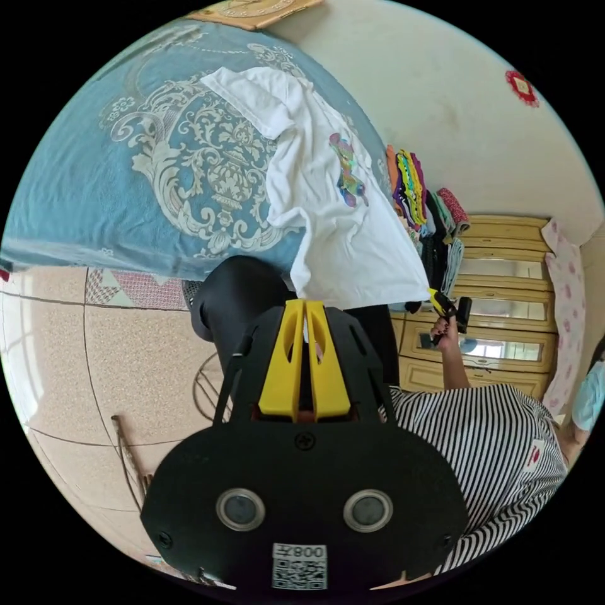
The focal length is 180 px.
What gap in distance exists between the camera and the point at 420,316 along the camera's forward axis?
1.710m

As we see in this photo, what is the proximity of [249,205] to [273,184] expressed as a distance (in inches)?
2.76

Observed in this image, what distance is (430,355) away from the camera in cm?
153.6

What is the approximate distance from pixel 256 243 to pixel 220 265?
66 millimetres

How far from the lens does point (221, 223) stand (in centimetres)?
21.3

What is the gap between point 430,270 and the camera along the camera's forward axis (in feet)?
3.591

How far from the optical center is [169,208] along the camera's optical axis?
15.7cm

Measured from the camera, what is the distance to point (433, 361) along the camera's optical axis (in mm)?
1508

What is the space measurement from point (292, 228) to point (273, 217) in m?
0.049

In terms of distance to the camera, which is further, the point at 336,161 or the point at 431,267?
the point at 431,267

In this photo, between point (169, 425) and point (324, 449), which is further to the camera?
point (169, 425)

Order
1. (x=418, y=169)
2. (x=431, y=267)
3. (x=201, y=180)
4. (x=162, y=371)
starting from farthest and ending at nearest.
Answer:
(x=431, y=267) > (x=418, y=169) > (x=162, y=371) > (x=201, y=180)

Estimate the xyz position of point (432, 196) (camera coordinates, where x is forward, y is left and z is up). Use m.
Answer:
(1.065, -1.041, 0.915)

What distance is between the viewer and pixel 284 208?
0.275 meters

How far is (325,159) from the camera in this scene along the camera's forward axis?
374 millimetres

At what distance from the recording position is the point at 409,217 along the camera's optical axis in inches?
36.87

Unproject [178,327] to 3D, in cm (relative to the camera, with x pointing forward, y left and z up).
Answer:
(65.8, 55.5, -8.2)

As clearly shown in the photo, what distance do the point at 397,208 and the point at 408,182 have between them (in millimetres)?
177

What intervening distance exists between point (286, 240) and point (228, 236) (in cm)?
10.6

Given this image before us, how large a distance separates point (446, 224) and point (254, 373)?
1677 millimetres

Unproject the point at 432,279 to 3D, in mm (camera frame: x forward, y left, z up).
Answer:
(1081, -912, 209)

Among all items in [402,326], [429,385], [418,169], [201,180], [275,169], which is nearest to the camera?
[201,180]

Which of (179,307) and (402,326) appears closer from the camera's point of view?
(179,307)
